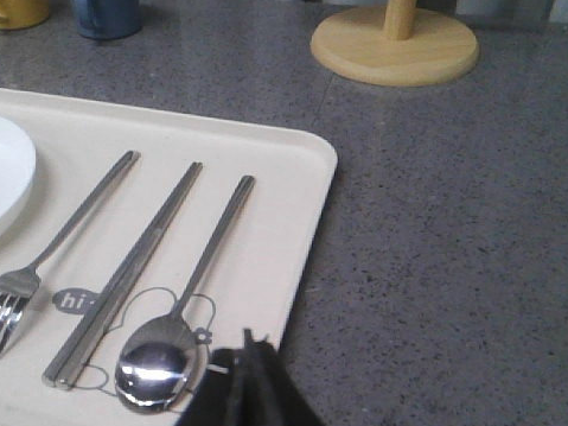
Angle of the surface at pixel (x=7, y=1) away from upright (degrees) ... 5 degrees
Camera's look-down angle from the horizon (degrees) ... 39 degrees
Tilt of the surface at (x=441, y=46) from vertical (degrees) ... 89 degrees
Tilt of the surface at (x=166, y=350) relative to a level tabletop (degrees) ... 19 degrees
